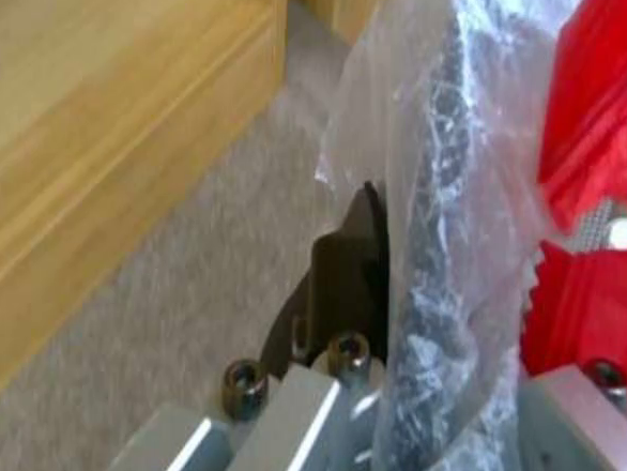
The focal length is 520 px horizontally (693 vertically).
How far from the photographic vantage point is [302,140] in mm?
517

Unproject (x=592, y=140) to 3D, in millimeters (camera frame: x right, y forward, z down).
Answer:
(57, 104, -15)

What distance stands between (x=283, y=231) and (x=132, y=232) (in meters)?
0.129

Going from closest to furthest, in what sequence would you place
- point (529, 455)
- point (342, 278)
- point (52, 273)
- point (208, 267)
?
point (529, 455)
point (342, 278)
point (52, 273)
point (208, 267)

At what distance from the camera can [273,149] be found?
51.0cm

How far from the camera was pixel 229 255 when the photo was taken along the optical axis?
1.524ft

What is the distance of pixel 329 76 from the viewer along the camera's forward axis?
550mm

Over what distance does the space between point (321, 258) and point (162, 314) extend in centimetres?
34.5

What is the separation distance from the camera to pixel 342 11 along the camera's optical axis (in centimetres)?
54.9

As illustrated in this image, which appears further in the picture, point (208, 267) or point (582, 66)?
point (208, 267)

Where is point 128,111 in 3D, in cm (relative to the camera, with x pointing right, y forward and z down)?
(-14.0, 40.2, -7.1)

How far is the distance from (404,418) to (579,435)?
0.099 ft

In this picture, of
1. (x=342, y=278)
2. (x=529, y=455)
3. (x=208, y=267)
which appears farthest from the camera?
(x=208, y=267)

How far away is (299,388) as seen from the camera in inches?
3.47

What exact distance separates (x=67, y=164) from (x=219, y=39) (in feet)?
0.463

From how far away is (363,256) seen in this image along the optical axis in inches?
4.75

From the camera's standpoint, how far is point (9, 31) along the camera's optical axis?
1.378 feet

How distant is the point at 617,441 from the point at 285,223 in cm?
41.5

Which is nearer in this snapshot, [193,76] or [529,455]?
[529,455]

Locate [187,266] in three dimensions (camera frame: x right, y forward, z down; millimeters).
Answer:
(-108, 457, 20)

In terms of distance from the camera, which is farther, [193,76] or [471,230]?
[193,76]

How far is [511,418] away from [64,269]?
375mm

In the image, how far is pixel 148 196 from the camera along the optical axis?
1.437 ft
